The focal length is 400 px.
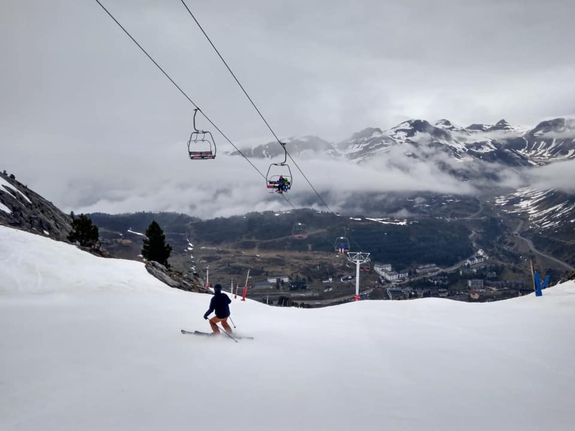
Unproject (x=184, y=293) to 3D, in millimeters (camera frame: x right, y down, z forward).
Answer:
(-7395, 5552, 28828)

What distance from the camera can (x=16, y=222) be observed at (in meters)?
39.3

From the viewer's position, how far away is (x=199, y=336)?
13.5 metres

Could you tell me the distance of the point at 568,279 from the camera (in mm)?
28547

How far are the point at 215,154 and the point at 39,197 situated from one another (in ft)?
195

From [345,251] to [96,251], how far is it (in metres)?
24.6

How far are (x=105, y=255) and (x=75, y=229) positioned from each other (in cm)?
1333

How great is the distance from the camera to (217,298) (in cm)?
1335

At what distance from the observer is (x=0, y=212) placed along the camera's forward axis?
125 ft

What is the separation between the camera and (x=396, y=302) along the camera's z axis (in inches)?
1014

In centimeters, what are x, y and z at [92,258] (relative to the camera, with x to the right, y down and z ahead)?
(-1246, 277, 2573)

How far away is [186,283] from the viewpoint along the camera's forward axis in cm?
3503

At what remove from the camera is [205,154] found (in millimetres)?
21031

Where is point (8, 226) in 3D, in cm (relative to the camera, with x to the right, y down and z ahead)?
(-1713, 68, 2469)

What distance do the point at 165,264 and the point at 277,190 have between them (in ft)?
100

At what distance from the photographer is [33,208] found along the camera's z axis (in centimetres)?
5444
